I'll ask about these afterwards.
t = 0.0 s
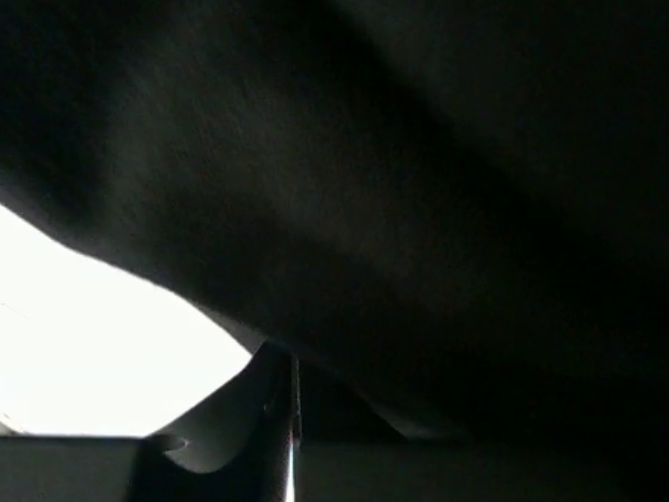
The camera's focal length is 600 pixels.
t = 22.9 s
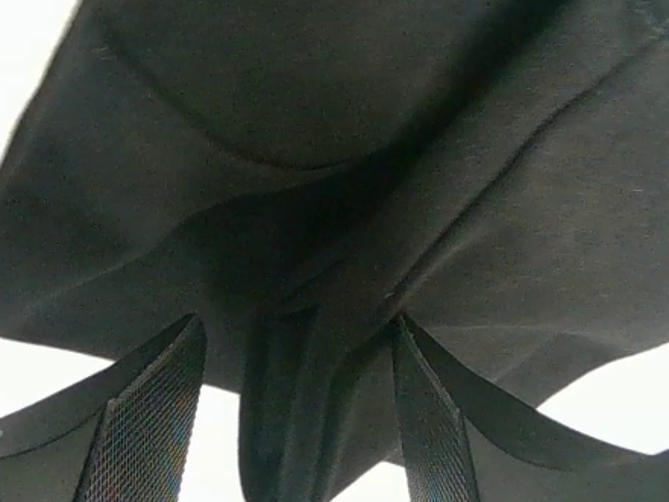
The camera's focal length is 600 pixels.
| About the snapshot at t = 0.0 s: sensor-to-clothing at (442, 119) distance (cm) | 8.1 |
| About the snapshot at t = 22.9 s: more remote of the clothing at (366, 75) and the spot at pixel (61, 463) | clothing at (366, 75) |
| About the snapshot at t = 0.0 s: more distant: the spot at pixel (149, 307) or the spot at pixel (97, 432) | spot at pixel (97, 432) |
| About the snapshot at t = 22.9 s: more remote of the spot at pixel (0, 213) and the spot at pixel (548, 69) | spot at pixel (0, 213) |
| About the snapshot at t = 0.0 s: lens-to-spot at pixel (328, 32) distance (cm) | 7.9 |
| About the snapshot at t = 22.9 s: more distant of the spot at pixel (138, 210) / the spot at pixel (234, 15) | spot at pixel (138, 210) |
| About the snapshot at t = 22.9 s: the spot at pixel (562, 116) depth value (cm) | 11.6 |
